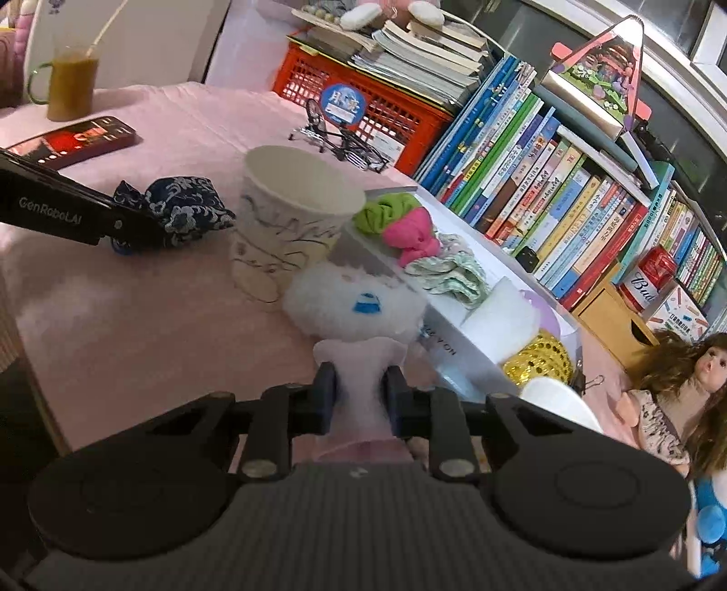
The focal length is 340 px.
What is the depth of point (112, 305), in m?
0.162
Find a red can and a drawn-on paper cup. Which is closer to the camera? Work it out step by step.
Red can: pixel (639, 286), depth: about 40.3 cm
Drawn-on paper cup: pixel (286, 181), depth: about 20.1 cm
Depths: 20.1 < 40.3
Answer: drawn-on paper cup
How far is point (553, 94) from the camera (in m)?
0.417
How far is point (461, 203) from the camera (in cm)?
56.2
